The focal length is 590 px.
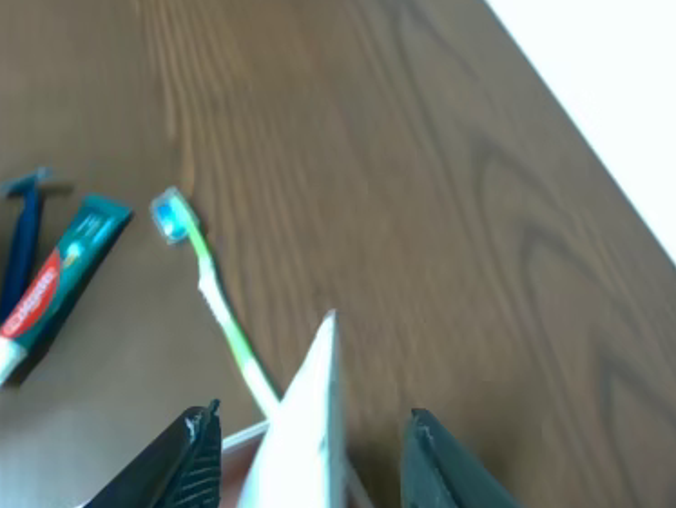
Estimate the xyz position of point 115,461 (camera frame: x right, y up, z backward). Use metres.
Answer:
(-0.131, -0.122, -0.340)

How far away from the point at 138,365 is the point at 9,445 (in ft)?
0.28

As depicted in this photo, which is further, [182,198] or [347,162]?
[347,162]

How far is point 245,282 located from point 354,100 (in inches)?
7.98

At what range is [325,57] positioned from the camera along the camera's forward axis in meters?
0.54

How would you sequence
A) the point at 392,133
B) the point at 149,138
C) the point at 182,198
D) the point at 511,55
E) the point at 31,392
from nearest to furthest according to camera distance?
the point at 31,392
the point at 182,198
the point at 149,138
the point at 392,133
the point at 511,55

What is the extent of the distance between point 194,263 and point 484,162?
0.26 meters

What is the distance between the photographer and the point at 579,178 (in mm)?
505

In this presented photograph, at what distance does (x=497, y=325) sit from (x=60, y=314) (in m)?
0.30

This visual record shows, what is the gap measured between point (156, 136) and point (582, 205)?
1.152ft

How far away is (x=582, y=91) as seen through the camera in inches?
20.45

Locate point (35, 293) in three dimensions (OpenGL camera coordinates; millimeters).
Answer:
(-193, -25, -363)

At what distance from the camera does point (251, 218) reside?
0.44 metres

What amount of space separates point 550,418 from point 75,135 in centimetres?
40.7

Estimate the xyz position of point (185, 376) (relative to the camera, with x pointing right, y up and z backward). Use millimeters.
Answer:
(-98, -78, -372)

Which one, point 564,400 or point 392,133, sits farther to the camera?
point 392,133

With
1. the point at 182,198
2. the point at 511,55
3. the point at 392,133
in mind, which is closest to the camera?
the point at 182,198

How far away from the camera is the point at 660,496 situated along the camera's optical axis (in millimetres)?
379

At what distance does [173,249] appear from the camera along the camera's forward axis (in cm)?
41.6

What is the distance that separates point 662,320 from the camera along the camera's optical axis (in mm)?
445

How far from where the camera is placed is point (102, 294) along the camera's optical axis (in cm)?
39.1

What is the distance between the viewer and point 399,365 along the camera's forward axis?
1.305ft

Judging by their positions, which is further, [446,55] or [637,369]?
[446,55]
